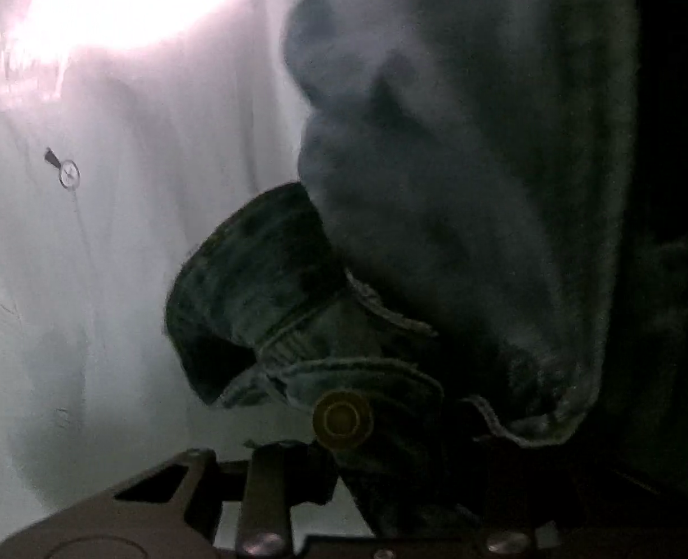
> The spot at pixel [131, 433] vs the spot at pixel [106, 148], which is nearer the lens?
The spot at pixel [106, 148] is closest.
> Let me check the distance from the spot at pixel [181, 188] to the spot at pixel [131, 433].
Just about 33.3 centimeters.
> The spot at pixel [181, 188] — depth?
Looks like 39.9 centimeters.
